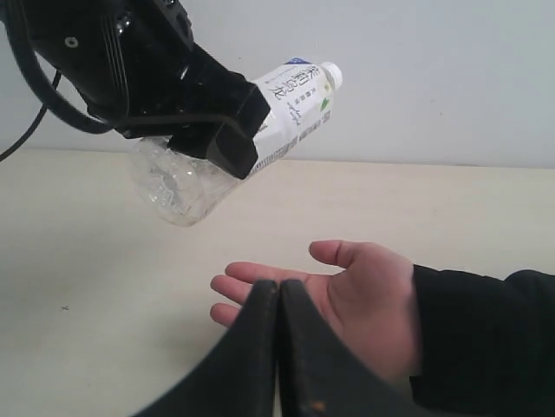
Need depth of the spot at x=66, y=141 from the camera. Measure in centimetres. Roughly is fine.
The camera sees the spot at x=66, y=141 at a depth of 77 cm.
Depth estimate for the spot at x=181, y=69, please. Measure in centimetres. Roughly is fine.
The spot at x=181, y=69 appears at a camera distance of 23 cm.
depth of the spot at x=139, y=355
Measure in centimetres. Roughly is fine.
Along the camera's viewing axis, the spot at x=139, y=355 is 36 cm out.
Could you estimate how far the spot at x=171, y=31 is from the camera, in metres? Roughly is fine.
The spot at x=171, y=31 has a depth from the camera of 0.21 m.
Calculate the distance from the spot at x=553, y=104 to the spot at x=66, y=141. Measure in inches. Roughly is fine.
The estimated distance from the spot at x=66, y=141 to the spot at x=553, y=104 is 30 in.
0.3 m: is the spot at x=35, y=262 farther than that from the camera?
Yes
